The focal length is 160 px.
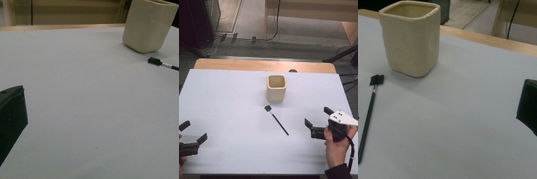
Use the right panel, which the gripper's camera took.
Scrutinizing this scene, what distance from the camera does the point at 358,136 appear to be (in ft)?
0.650

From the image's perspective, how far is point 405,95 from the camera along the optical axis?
0.258 m

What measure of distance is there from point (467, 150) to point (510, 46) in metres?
0.332

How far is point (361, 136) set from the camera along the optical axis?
200mm

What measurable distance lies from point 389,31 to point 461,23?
2.193 meters

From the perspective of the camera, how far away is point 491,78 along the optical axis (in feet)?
0.996

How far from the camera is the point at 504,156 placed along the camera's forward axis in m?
0.198

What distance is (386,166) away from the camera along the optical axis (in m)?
0.176

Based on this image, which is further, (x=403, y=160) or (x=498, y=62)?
(x=498, y=62)

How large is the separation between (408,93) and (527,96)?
0.204 meters

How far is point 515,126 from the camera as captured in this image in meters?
0.231

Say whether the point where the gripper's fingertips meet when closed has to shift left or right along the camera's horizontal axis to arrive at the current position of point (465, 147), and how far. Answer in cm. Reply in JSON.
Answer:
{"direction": "right", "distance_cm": 2.8}

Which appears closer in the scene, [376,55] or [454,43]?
[376,55]

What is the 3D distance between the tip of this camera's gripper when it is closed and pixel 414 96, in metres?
0.154

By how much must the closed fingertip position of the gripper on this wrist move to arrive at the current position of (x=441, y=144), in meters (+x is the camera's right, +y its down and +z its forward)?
(-0.002, 0.062, 0.089)

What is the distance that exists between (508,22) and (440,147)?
4.986 feet

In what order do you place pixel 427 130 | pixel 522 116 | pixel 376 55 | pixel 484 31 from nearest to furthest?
pixel 522 116 < pixel 427 130 < pixel 376 55 < pixel 484 31

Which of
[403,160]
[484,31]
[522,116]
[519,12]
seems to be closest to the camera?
[522,116]

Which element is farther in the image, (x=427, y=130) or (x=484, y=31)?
(x=484, y=31)

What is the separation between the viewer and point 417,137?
0.674 feet

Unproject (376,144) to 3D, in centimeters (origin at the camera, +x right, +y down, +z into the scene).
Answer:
(-8.8, 6.9, 19.3)

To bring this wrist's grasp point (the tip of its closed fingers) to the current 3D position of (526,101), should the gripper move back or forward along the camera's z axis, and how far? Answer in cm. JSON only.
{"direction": "back", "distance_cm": 2.4}

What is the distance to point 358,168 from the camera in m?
0.170

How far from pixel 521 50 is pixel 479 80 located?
0.198m

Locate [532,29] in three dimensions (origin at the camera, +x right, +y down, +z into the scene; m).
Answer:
(1.069, -0.768, 2.223)

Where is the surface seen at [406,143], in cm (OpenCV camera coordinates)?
(-5.2, 6.8, 19.8)

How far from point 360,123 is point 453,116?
0.433ft
